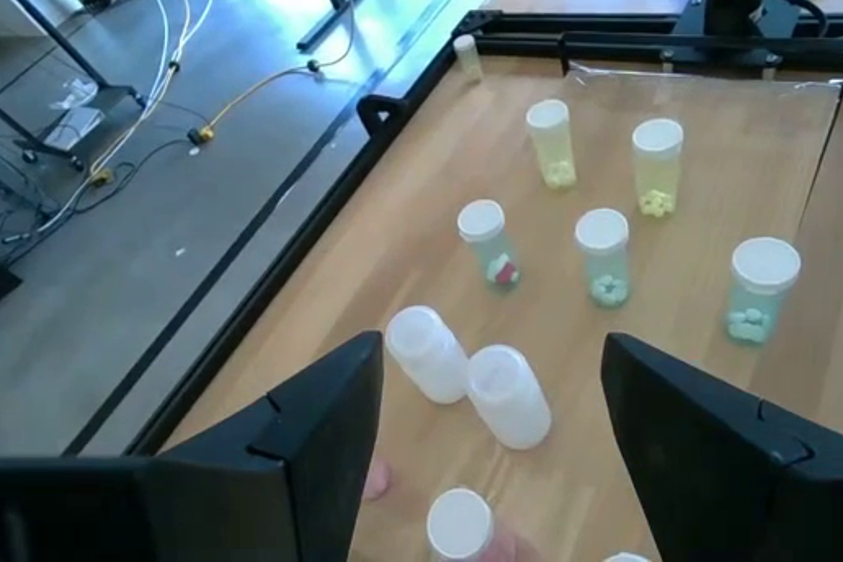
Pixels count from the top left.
In a mirrored copy of the camera image, which side of the white cap at (768, 262) would the white bottle at (423, 343) appear on: right or left? right
If the white cap at (768, 262) tows the white bottle at (423, 343) behind it, which way is the pair heading in the image, left or right? right
